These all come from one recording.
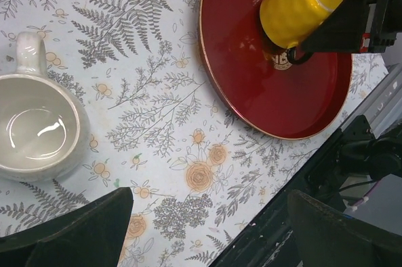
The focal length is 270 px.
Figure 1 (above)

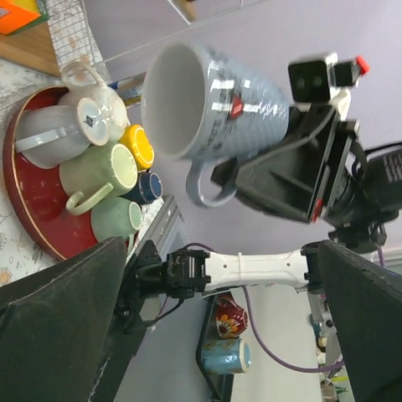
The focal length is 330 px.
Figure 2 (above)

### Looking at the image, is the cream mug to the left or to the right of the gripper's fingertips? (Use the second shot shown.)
left

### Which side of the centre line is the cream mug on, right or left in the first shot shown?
left

